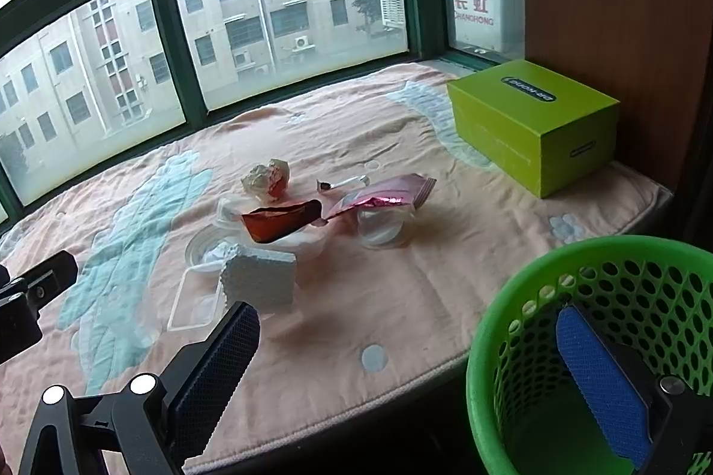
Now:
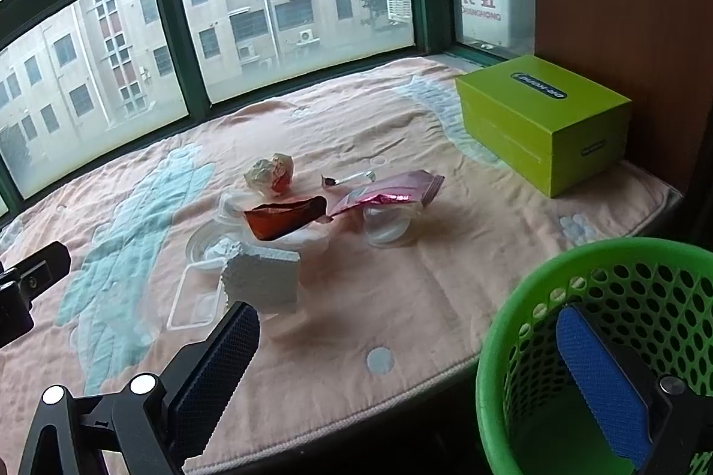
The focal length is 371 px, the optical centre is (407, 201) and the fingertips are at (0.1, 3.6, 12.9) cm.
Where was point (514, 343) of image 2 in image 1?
[504, 339]
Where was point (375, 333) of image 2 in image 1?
[368, 332]
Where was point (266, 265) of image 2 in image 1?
[263, 267]
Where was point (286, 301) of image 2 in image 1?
[283, 302]
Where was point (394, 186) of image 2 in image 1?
[387, 189]
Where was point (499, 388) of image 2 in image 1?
[490, 383]
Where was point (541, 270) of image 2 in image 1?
[530, 267]
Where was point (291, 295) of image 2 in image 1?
[287, 296]
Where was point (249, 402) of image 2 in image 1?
[247, 402]
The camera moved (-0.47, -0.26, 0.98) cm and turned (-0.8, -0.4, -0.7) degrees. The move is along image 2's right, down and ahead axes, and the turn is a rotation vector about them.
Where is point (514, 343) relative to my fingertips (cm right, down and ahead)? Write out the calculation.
Match in image 1: (504, 339)
Lens distortion: too large to triangulate
Estimated depth ≈ 24.1 cm
Right of the camera ≈ 7.6 cm
Down from the camera ≈ 10.1 cm
From the fingertips = (right, down, depth) - fingertips = (7.6, 10.1, 24.1) - (0.1, 3.6, 12.9) = (7.5, 6.5, 11.2) cm
Between the fingers? no
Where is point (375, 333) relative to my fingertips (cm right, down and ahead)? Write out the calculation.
Match in image 1: (368, 332)
Lens distortion: small
Corrected for the turn = (368, 332) rotated by (0.8, 0.4, 0.7) degrees = (369, 326)
Parallax in y = 326 - 333 = -7 px, too small to triangulate
Estimated depth ≈ 29.1 cm
Right of the camera ≈ -2.7 cm
Down from the camera ≈ 10.9 cm
From the fingertips = (right, down, depth) - fingertips = (-2.7, 10.9, 29.1) - (0.1, 3.6, 12.9) = (-2.8, 7.3, 16.2) cm
Between the fingers? no
